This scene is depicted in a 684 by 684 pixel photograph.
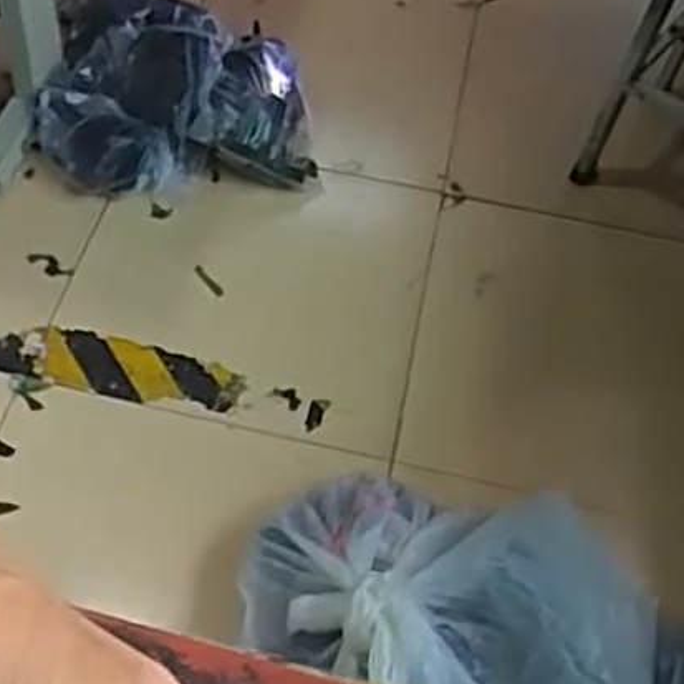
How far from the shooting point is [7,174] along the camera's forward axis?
59.42 inches

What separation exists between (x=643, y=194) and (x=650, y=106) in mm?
160

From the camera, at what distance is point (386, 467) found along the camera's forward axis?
1.317 metres

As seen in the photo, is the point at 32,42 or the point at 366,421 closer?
the point at 366,421

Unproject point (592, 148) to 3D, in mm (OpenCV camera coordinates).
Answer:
(379, -295, 1575)

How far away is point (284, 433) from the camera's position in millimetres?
1333

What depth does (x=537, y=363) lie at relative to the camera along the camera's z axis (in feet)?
4.732

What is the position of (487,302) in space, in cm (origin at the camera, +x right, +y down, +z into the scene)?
(21.0, -5.9, 150.3)

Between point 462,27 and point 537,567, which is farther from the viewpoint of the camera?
point 462,27

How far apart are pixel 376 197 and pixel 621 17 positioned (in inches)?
23.94

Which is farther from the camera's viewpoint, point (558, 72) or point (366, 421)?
point (558, 72)

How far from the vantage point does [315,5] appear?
6.043 ft

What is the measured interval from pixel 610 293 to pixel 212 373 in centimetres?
58.7

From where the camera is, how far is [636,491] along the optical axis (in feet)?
4.378

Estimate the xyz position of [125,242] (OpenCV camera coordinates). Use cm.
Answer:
(-31.7, -14.5, 148.7)

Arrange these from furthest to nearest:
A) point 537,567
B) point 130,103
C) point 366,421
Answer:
point 130,103
point 366,421
point 537,567

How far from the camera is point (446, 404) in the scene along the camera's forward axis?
139.1cm

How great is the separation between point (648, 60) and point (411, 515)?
795 mm

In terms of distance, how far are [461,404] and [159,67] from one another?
671 millimetres

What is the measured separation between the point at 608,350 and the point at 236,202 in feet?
1.901

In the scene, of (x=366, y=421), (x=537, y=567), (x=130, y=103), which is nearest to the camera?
(x=537, y=567)

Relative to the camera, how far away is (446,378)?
4.641ft

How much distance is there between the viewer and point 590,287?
1.517m
